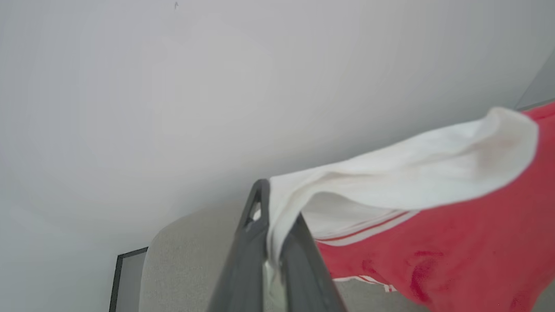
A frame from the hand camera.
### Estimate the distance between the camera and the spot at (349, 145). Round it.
About 63 centimetres

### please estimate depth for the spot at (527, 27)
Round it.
About 43 centimetres

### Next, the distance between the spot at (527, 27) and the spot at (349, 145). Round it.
About 40 centimetres

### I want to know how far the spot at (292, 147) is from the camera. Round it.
About 61 centimetres

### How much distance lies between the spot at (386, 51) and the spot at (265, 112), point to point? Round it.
About 25 centimetres

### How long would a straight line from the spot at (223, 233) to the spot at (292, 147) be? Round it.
About 25 centimetres

